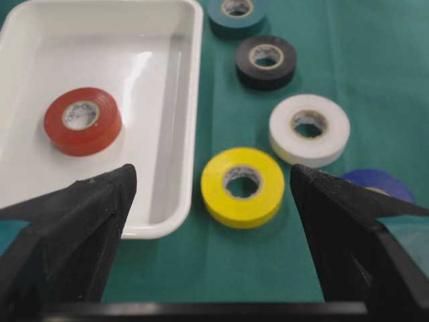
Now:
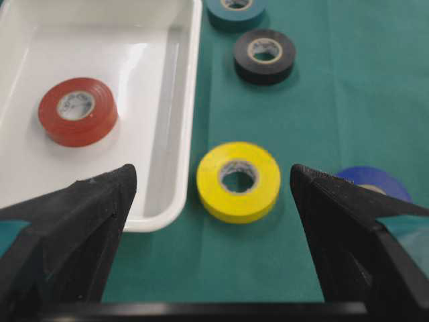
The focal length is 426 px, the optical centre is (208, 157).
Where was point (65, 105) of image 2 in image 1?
[70, 115]
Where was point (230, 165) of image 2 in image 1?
[234, 170]
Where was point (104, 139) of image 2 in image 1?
[108, 147]
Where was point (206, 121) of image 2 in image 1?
[209, 128]
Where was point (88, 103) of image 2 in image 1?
[93, 113]
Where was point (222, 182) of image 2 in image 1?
[227, 187]
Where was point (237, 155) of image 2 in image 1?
[241, 160]
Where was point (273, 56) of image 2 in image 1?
[274, 61]
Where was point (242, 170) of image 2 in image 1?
[246, 176]
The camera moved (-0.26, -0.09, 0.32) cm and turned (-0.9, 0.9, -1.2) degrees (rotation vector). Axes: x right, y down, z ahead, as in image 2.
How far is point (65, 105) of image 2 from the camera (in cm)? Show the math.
In image 1: (70, 115)
Lens distortion: small
Corrected for the turn = (70, 115) rotated by (0.9, -0.9, 1.2) degrees = (63, 105)
Parallax in x = 63 − 65 = -2 px, too small to triangulate
Depth ≈ 43.1 cm
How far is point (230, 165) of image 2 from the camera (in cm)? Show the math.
In image 1: (234, 170)
Lens distortion: small
Corrected for the turn = (234, 170) rotated by (0.9, -0.9, 1.2) degrees = (227, 164)
Parallax in x = 227 − 230 = -3 px, too small to triangulate
Depth ≈ 39.3 cm
